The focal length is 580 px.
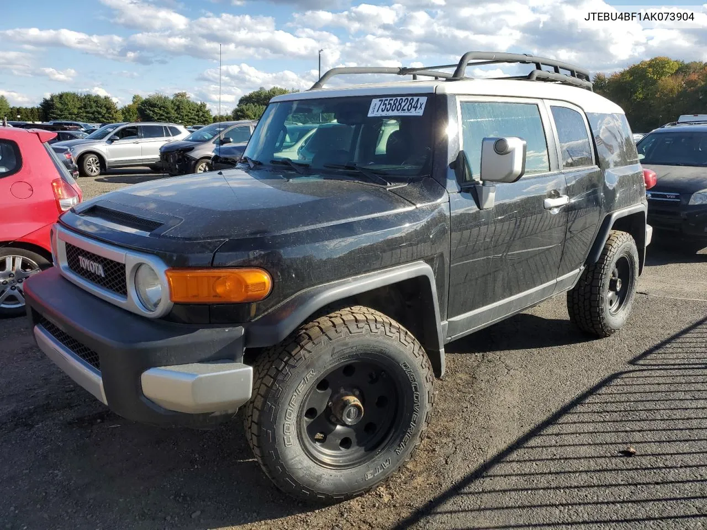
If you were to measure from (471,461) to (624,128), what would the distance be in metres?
3.28

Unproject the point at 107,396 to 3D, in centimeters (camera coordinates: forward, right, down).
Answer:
(241, -102, 55)

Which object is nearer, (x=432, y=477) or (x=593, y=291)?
(x=432, y=477)

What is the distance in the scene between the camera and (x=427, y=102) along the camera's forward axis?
10.6ft

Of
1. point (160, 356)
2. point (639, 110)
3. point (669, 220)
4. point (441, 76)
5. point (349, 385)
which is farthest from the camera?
point (639, 110)

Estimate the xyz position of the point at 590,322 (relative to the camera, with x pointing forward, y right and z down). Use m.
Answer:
(4.67, 1.91, 0.47)

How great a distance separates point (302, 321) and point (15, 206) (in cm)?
376

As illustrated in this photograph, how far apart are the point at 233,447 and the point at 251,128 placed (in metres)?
12.3

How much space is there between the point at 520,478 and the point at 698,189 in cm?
630

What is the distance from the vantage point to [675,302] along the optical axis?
19.2 ft

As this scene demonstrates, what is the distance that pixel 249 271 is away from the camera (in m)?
2.35

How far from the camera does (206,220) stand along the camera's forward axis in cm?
252

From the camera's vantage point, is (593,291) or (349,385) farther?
(593,291)

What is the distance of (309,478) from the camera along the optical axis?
102 inches

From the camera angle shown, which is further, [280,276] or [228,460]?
[228,460]

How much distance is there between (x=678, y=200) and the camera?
7645 mm

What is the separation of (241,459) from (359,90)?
230 cm

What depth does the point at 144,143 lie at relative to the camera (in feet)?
57.8

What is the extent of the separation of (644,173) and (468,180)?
9.41 feet

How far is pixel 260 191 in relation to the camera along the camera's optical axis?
2.98 metres

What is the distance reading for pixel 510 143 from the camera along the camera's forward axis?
2.92m

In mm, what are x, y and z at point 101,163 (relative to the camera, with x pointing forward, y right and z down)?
(17406, -7581, -3071)

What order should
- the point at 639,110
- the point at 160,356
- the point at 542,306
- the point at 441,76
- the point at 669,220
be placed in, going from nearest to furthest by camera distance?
the point at 160,356, the point at 441,76, the point at 542,306, the point at 669,220, the point at 639,110
